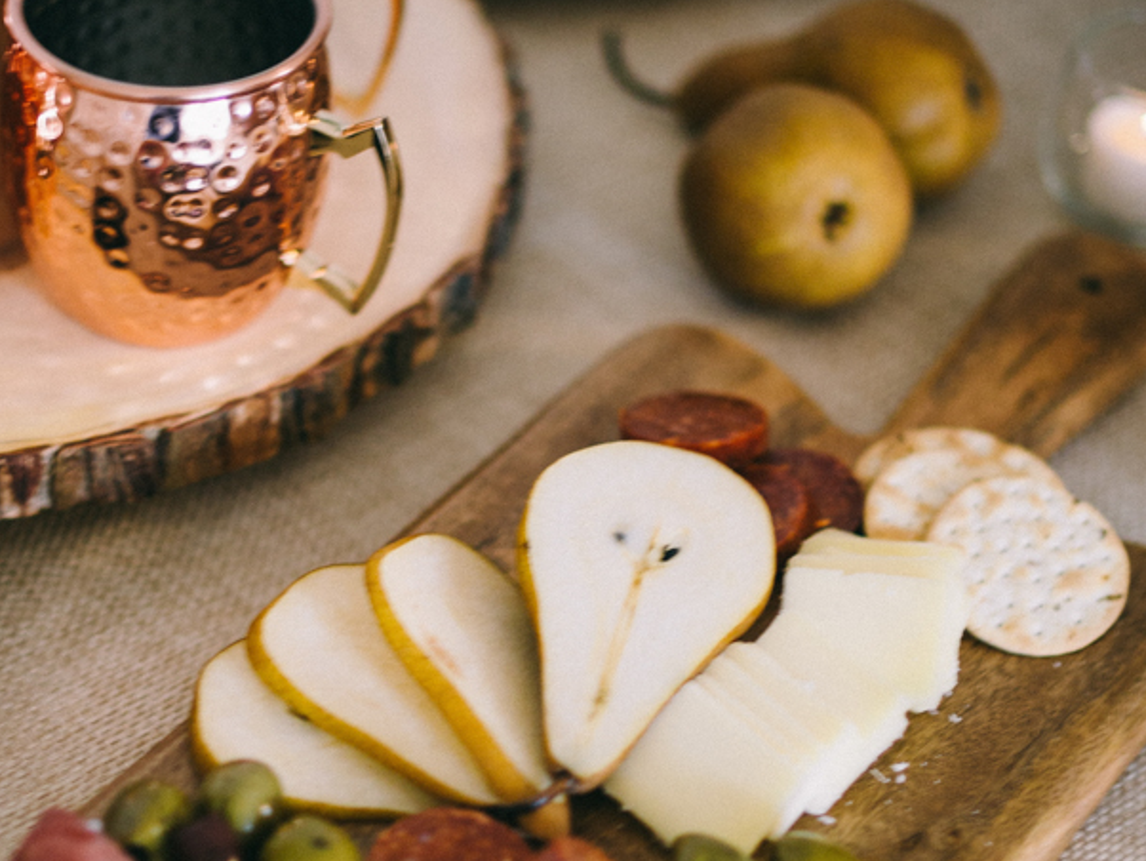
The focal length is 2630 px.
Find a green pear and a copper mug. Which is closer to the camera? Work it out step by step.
Green pear: pixel (870, 75), depth ≈ 81.0 cm
Copper mug: pixel (179, 132), depth ≈ 65.9 cm
Comparison: 65.9 < 81.0
Closer to the camera: copper mug
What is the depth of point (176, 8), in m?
0.716
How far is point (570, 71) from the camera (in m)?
0.912
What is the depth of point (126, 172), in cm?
66.5
